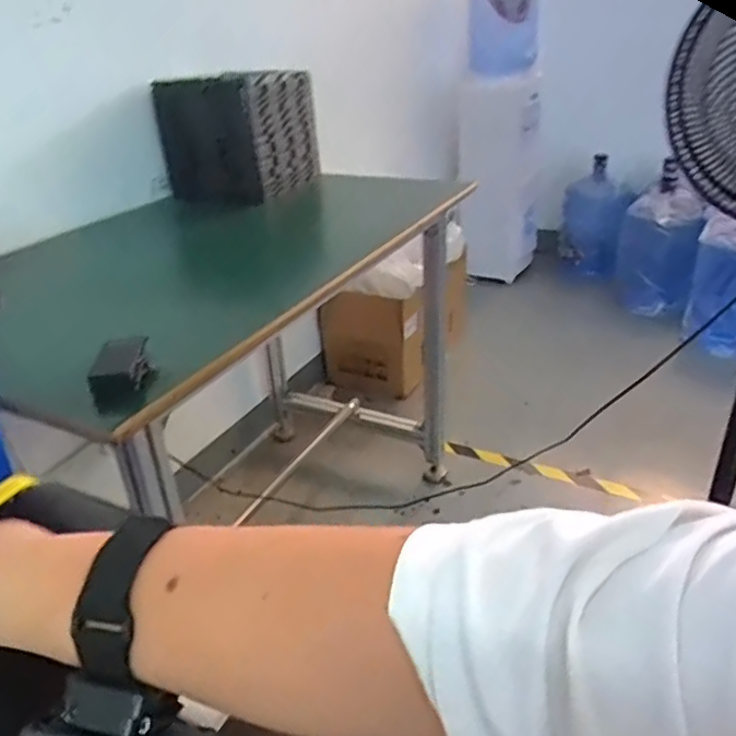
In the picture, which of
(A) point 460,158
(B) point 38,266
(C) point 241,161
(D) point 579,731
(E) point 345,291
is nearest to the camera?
(D) point 579,731

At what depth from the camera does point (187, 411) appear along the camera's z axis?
168.5 cm

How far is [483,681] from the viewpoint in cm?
19.5

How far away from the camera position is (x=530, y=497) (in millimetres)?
1619

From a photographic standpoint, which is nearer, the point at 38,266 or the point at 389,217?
the point at 38,266

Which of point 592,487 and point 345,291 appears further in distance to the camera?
point 345,291

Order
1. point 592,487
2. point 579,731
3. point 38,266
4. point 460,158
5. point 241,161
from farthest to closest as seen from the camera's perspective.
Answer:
point 460,158, point 592,487, point 241,161, point 38,266, point 579,731

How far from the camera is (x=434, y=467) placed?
65.91 inches

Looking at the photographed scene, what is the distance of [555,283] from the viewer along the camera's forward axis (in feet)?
8.152

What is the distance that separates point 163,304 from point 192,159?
290mm

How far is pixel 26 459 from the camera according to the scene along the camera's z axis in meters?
1.254

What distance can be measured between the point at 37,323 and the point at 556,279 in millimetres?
2013

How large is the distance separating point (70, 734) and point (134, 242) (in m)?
1.093

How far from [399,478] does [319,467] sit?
0.686 feet

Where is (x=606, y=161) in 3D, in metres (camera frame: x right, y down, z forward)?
(0.736, -0.638, 2.040)

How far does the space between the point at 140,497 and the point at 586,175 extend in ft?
6.175

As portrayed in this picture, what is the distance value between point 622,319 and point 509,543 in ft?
7.872

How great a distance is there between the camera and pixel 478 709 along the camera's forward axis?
19.5cm

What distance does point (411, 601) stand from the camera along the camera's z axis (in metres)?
0.215

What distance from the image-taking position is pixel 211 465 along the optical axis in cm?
172.0

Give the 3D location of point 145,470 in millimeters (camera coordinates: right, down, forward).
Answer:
(-249, 114, 742)

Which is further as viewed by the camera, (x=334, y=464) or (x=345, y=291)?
(x=345, y=291)

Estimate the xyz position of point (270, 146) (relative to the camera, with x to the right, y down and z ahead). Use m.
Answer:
(-0.189, -0.427, 1.278)
